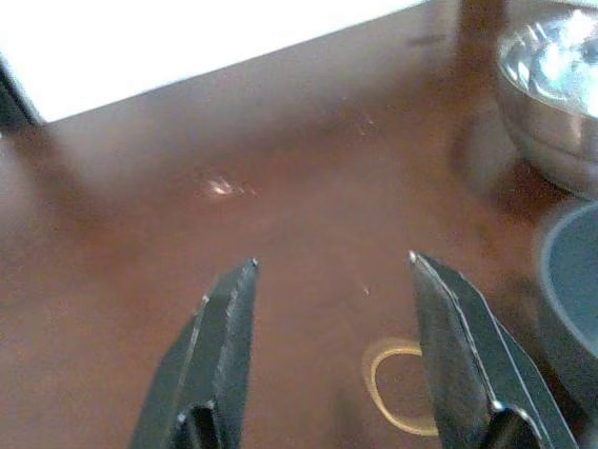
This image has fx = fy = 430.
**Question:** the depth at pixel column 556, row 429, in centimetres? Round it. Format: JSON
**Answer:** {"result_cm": 6}

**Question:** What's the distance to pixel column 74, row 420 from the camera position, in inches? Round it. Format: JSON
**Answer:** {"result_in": 8}

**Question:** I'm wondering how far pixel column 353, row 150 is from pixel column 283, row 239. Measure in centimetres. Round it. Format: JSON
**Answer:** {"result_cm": 12}

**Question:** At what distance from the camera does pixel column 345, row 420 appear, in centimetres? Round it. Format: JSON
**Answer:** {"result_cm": 19}

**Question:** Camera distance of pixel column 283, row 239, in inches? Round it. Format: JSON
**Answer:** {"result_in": 11}

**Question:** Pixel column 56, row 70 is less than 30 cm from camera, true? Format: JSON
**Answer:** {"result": false}

